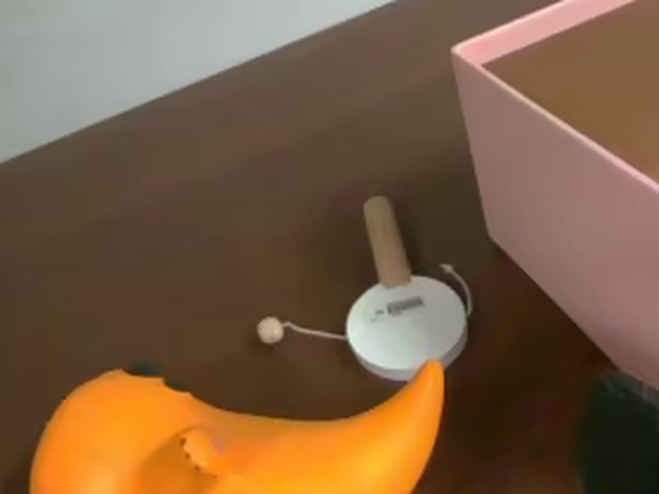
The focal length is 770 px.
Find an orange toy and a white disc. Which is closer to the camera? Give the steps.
Orange toy: at (251, 490), depth ≈ 21.7 cm
White disc: at (409, 320), depth ≈ 32.2 cm
Compare the depths: 21.7 < 32.2
Closer: orange toy
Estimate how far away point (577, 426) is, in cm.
26.6
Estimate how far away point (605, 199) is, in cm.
23.7
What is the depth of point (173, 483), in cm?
23.3
